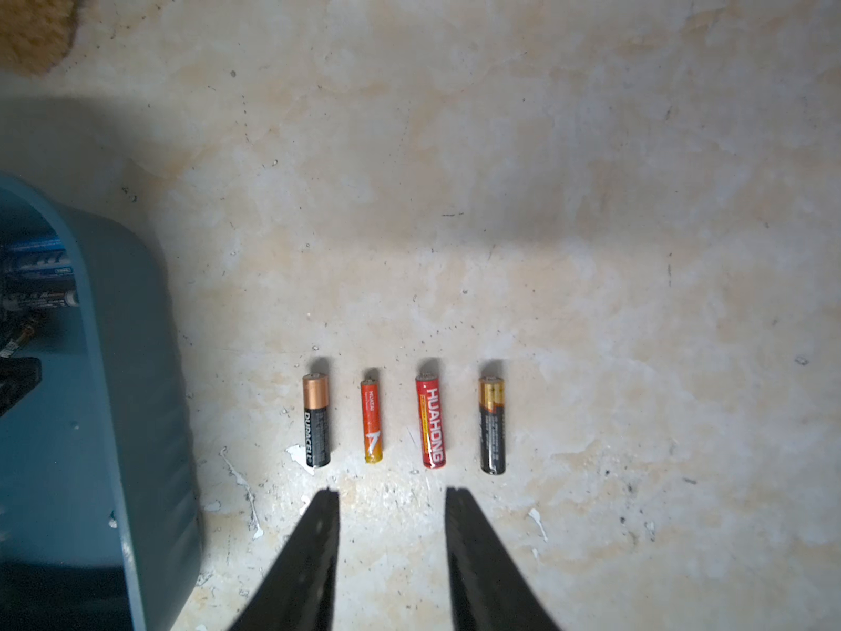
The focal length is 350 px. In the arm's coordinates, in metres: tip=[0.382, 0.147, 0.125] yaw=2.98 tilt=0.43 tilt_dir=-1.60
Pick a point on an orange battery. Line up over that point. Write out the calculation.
Orange battery: at (371, 388)
Where the gripper would land: (394, 396)
Gap right in the image ≈ -0.012 m
Gap up in the image ≈ 0.006 m
Image right, in the arm's axes = (cos(yaw), sin(yaw)) = (cos(2.98), sin(2.98)) = (-0.987, 0.161)
Image up, in the arm's axes = (-sin(yaw), cos(yaw)) = (-0.161, -0.987)
Move = gap right × image right + gap up × image up = -0.012 × (-0.987, 0.161) + 0.006 × (-0.161, -0.987) = (0.011, -0.008) m
Target = tip + move = (0.382, 0.147) + (0.011, -0.008) = (0.393, 0.139) m
Length of the move = √(0.011² + (-0.008)²) = 0.014 m
Lined up to begin with (within 0.02 m)? 0.014 < 0.02, so yes
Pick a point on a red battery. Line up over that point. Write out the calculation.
Red battery: at (427, 382)
Where the gripper would land: (394, 396)
Gap right in the image ≈ 0.019 m
Gap up in the image ≈ 0.010 m
Image right, in the arm's axes = (cos(yaw), sin(yaw)) = (cos(2.98), sin(2.98)) = (-0.987, 0.161)
Image up, in the arm's axes = (-sin(yaw), cos(yaw)) = (-0.161, -0.987)
Move = gap right × image right + gap up × image up = 0.019 × (-0.987, 0.161) + 0.010 × (-0.161, -0.987) = (-0.020, -0.007) m
Target = tip + move = (0.382, 0.147) + (-0.020, -0.007) = (0.362, 0.140) m
Length of the move = √((-0.020)² + (-0.007)²) = 0.021 m
Lined up to begin with (within 0.02 m)? 0.021 ≥ 0.02, so no
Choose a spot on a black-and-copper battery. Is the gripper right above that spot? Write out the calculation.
Black-and-copper battery: at (490, 384)
Where the gripper would land: (394, 396)
Gap right in the image ≈ 0.052 m
Gap up in the image ≈ 0.010 m
Image right, in the arm's axes = (cos(yaw), sin(yaw)) = (cos(2.98), sin(2.98)) = (-0.987, 0.161)
Image up, in the arm's axes = (-sin(yaw), cos(yaw)) = (-0.161, -0.987)
Move = gap right × image right + gap up × image up = 0.052 × (-0.987, 0.161) + 0.010 × (-0.161, -0.987) = (-0.053, -0.001) m
Target = tip + move = (0.382, 0.147) + (-0.053, -0.001) = (0.329, 0.146) m
Length of the move = √((-0.053)² + (-0.001)²) = 0.053 m
Lined up (within 0.02 m)? 0.053 ≥ 0.02, so no
